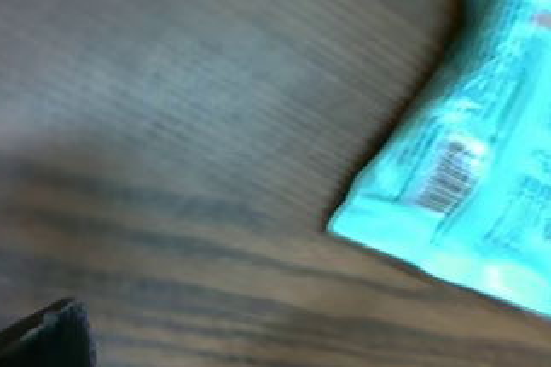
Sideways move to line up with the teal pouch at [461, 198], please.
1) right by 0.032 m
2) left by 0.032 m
1)
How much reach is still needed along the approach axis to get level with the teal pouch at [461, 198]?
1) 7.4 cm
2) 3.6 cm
1)
